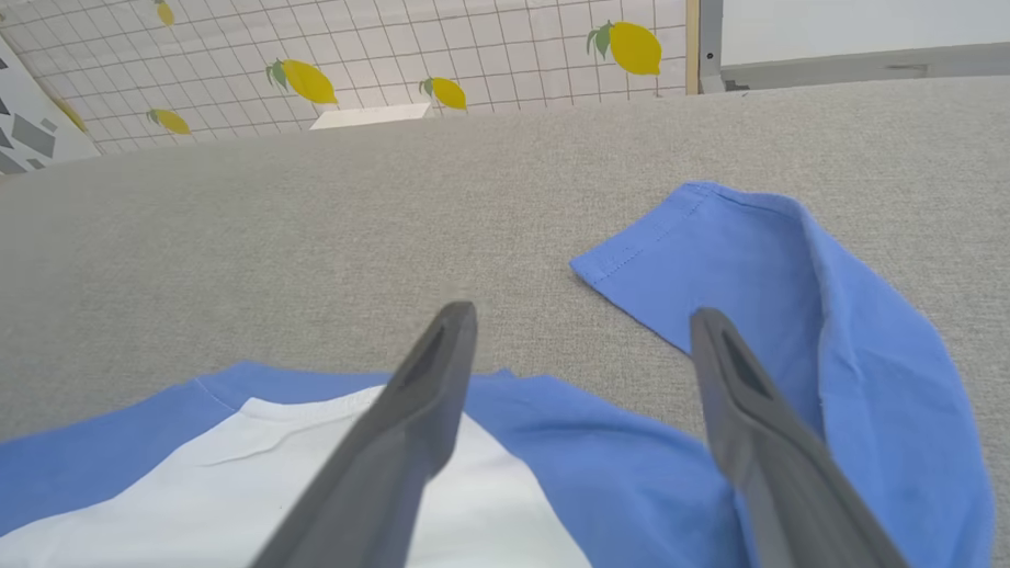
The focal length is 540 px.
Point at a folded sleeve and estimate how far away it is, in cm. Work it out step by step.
Pixel: (848, 316)
Edge pixels: (658, 207), (993, 526)
Span in pixels = √((993 - 658)² + (526 - 207)²) = 463 px
Physical span ≈ 19.8 cm
Distance = focal length · physical span / span in pixels = 540 · 19.8 / 463 = 23.1 cm
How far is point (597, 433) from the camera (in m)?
0.218
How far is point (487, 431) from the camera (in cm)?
22.2
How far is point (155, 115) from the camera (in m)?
1.052
